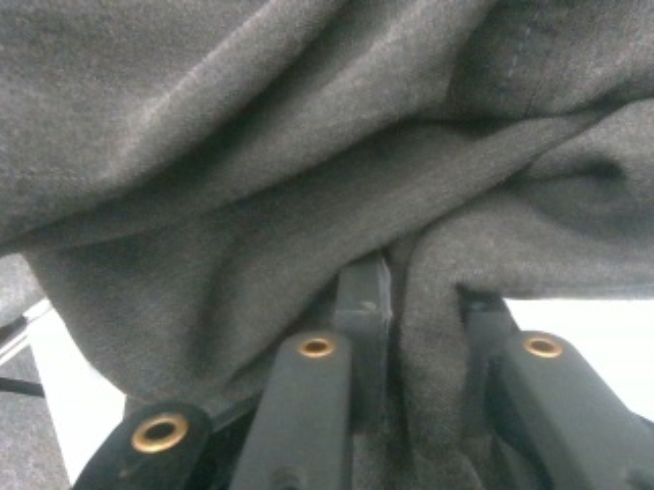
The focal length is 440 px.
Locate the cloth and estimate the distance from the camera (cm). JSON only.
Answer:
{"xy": [434, 337], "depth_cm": 8.6}

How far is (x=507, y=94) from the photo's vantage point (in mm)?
89

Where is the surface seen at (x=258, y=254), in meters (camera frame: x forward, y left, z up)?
(0.110, 0.016, -0.002)

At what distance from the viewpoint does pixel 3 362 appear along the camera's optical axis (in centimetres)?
118.7

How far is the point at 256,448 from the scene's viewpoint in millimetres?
53

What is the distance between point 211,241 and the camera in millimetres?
111

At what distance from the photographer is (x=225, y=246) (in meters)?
0.111

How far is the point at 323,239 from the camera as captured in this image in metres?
0.102

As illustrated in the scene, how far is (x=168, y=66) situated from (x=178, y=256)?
0.154 feet

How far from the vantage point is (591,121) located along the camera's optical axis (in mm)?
86

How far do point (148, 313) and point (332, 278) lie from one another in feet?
0.151

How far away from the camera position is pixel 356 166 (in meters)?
0.105

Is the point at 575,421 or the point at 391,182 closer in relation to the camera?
the point at 575,421

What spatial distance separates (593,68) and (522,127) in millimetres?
17

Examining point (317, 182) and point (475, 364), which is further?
point (317, 182)

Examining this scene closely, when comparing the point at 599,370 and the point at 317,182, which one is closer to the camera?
the point at 317,182

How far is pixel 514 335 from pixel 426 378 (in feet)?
0.067

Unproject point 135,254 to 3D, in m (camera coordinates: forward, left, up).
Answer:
(0.110, 0.045, -0.002)
